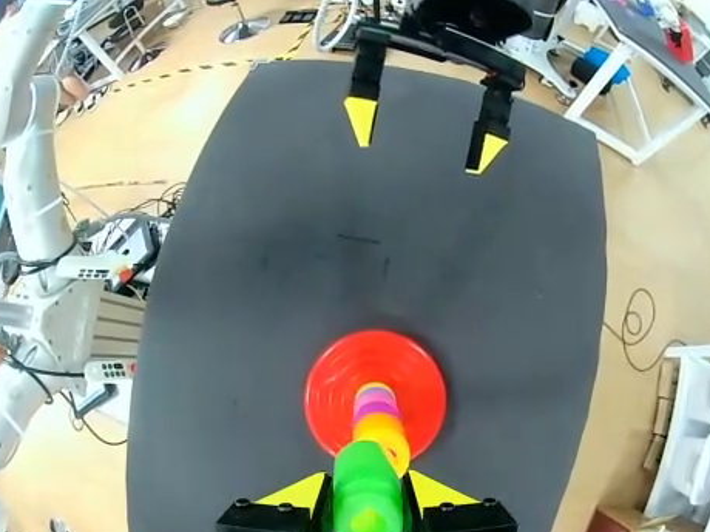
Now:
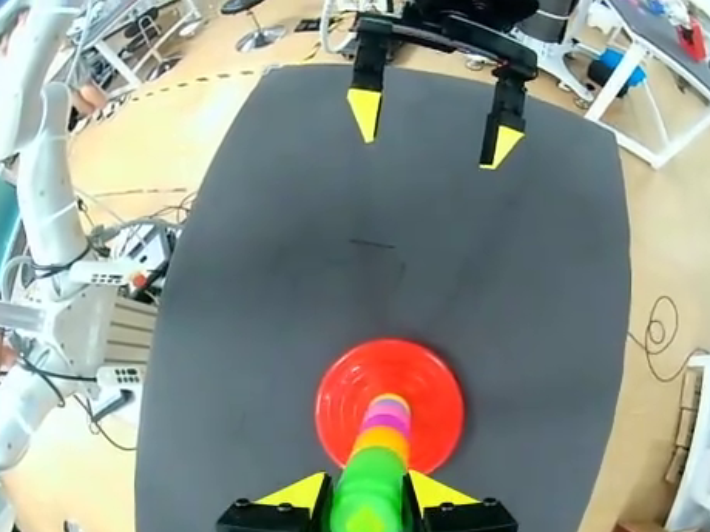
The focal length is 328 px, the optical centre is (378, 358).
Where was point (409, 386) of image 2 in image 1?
[395, 375]
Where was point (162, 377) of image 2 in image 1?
[153, 372]
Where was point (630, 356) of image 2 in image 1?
[606, 347]
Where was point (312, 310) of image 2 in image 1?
[300, 304]
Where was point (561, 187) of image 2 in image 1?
[541, 186]
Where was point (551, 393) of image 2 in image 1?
[530, 382]
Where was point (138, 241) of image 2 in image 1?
[120, 234]
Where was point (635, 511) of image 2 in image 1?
[613, 497]
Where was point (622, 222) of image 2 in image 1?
[600, 220]
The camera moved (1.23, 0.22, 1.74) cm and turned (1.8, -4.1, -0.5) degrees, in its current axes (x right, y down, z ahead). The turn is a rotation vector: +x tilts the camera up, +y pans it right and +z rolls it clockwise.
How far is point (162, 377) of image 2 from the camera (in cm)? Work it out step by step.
In image 1: (153, 372)
Lens distortion: too large to triangulate
Depth by eye ≈ 39.9 cm
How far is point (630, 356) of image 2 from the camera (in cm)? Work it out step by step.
In image 1: (606, 347)
Lens distortion: too large to triangulate
Depth by eye ≈ 113.8 cm
